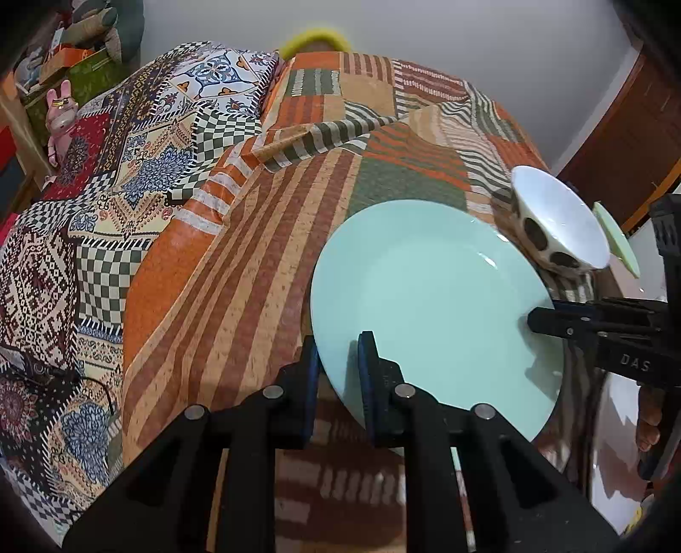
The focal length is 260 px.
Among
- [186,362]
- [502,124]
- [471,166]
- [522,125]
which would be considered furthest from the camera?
[522,125]

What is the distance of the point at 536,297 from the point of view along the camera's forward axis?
164 mm

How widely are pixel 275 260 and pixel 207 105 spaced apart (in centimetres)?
32.7

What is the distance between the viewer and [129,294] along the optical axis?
17.0cm

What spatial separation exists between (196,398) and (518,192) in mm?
289

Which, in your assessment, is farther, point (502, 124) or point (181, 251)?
point (502, 124)

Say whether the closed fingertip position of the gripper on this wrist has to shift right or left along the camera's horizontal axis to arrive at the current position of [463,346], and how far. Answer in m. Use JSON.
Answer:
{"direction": "right", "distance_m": 0.074}

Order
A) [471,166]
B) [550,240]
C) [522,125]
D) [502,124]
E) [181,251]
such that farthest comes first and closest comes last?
[522,125]
[502,124]
[471,166]
[181,251]
[550,240]

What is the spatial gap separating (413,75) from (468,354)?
609 mm

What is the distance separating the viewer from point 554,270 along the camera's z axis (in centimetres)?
18.4

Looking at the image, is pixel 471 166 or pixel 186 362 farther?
pixel 471 166

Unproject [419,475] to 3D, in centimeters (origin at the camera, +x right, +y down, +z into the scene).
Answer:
(1.8, 4.6, 4.5)

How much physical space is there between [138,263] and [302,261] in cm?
22.0

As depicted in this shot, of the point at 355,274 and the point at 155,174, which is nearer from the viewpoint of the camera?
the point at 355,274

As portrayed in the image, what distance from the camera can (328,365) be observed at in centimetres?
11.1

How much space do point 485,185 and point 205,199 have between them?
11.55 inches

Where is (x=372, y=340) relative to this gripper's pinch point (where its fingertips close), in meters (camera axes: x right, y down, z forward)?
(0.014, -0.006, -0.019)

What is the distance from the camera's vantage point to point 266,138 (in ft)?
0.82

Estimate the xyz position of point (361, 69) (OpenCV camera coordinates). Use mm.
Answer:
(42, -438, 430)

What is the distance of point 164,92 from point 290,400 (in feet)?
1.69

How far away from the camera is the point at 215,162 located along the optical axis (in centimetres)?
28.5

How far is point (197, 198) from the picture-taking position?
0.703ft

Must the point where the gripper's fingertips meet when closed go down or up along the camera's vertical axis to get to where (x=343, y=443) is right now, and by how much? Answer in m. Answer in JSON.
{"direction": "down", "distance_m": 0.050}

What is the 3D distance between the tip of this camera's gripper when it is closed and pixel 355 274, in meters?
0.04

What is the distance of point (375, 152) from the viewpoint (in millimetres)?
237

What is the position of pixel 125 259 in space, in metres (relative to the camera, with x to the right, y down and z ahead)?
(-0.250, -0.018, 0.226)

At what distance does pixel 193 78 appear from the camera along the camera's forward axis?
11.63 inches
